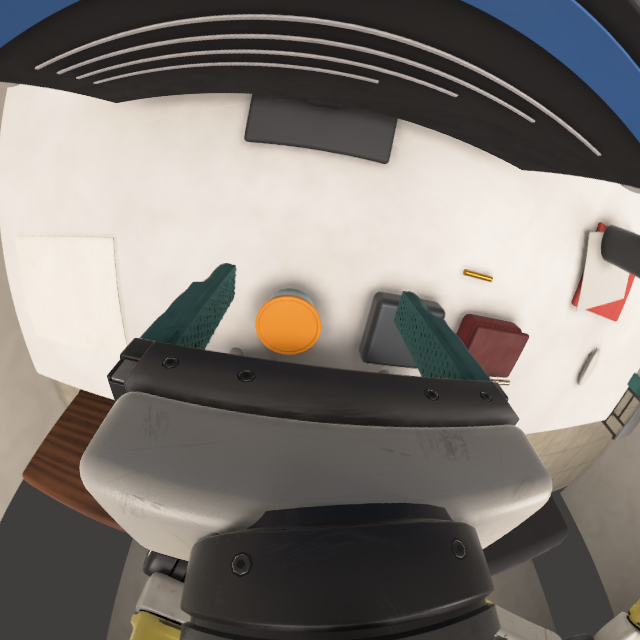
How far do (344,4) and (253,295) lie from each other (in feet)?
1.425

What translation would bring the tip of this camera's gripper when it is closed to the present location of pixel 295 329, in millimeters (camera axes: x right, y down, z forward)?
(-38, 32, 258)

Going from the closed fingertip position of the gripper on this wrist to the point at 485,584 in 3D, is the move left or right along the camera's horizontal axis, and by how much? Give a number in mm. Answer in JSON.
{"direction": "right", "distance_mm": 27}

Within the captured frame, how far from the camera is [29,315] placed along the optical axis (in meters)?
0.470

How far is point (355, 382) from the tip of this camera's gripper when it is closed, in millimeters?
117

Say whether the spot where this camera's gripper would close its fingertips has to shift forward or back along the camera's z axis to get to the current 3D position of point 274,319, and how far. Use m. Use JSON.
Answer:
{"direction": "forward", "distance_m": 0.249}

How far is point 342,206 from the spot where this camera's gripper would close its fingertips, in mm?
278

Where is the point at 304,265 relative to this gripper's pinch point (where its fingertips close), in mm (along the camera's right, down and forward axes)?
(-24, -71, 270)

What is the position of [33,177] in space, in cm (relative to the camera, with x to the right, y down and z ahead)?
(-61.2, -30.4, 32.1)

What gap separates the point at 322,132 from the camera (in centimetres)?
34.4

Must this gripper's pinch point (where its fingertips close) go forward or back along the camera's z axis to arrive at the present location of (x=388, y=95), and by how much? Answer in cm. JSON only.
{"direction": "forward", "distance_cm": 2.6}

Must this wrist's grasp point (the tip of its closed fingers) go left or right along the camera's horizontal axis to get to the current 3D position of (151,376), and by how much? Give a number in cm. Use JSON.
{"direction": "left", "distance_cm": 4.0}

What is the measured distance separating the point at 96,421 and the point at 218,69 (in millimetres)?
1153

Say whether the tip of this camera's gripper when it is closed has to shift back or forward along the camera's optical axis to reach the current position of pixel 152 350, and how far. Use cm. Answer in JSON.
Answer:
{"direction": "back", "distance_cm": 11.7}

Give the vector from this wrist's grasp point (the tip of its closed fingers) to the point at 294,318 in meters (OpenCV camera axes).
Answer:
(-0.038, 0.015, 0.249)

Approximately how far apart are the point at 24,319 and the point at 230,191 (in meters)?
0.711

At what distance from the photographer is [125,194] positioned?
0.376 meters

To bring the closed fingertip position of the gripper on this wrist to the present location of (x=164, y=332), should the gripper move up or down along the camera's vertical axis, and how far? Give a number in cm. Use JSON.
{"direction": "down", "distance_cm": 2.2}

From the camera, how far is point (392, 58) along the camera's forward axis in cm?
12.6

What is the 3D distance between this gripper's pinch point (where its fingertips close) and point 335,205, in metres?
0.277
